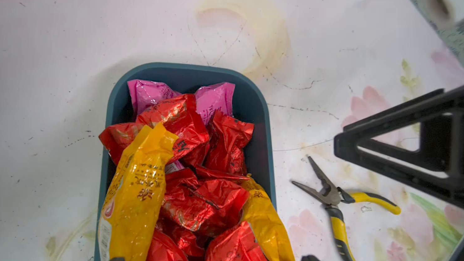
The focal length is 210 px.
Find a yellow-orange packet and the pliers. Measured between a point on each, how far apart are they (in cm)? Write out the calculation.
Yellow-orange packet: pixel (137, 187), depth ≈ 14.1 cm
Pliers: pixel (332, 194), depth ≈ 28.3 cm
Offset across the image ≈ 21.5 cm
Depth offset = 28.3 − 14.1 = 14.2 cm
Straight-line distance = √(offset across the image² + depth offset²) = √(21.5² + 14.2²) = 25.8 cm
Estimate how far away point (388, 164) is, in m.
0.140
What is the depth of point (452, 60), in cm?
39.3
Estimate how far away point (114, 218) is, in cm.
13.6
